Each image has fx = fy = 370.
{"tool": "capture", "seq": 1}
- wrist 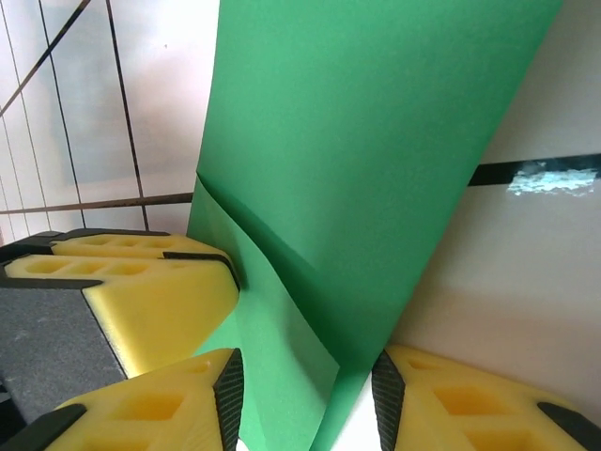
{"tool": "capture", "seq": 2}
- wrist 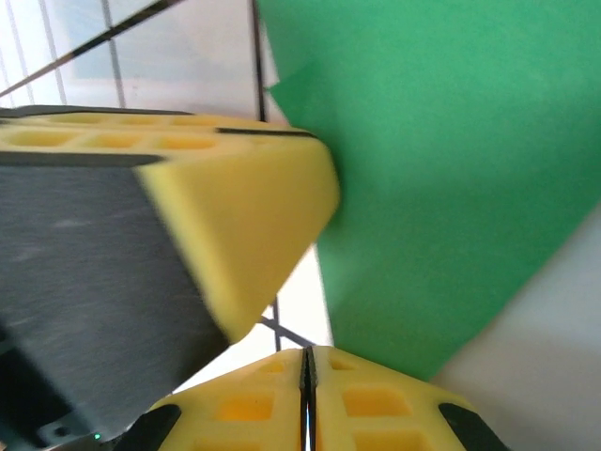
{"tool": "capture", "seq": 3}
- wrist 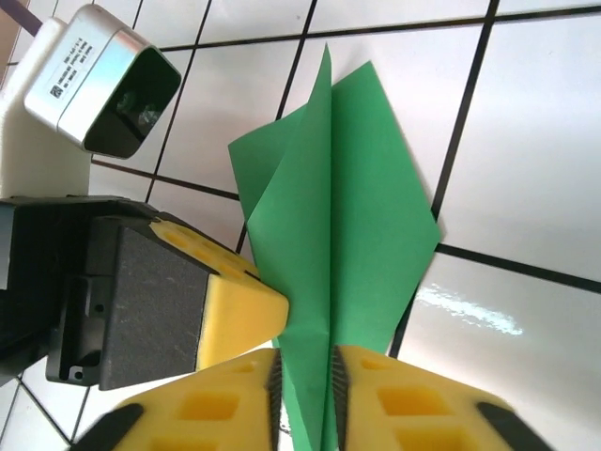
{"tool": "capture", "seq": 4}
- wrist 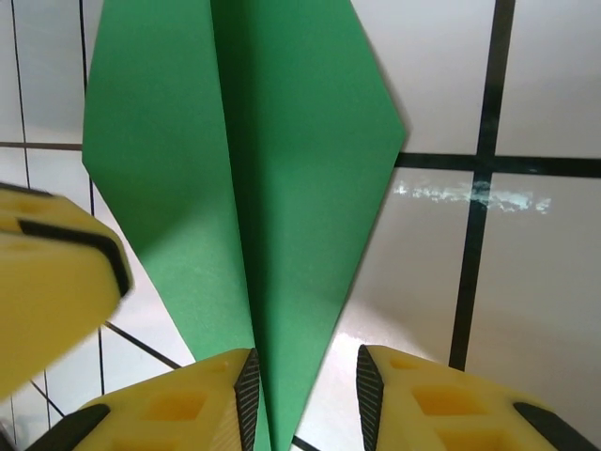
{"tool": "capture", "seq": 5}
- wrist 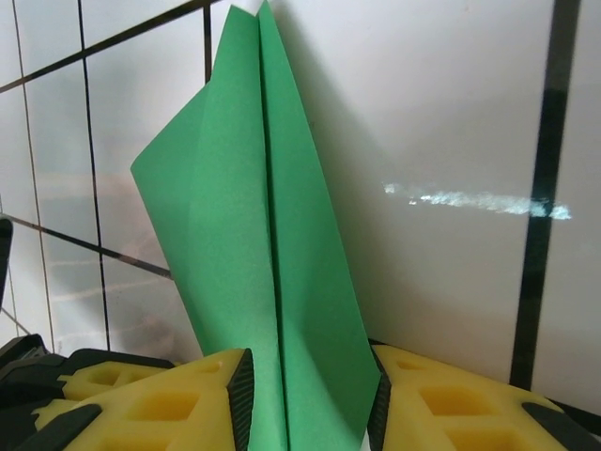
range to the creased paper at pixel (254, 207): 0.104 metres
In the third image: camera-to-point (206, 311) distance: 0.123 metres
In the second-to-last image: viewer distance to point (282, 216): 0.121 metres
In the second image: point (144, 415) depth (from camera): 0.061 metres
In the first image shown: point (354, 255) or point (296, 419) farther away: Point (296, 419)
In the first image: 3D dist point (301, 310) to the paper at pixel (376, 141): 0.054 metres
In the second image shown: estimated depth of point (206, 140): 0.069 metres
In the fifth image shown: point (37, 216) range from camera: 0.264 metres
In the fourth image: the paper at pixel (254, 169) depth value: 0.125 metres
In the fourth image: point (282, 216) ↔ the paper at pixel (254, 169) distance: 0.019 metres
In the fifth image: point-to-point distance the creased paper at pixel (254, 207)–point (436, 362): 0.060 metres
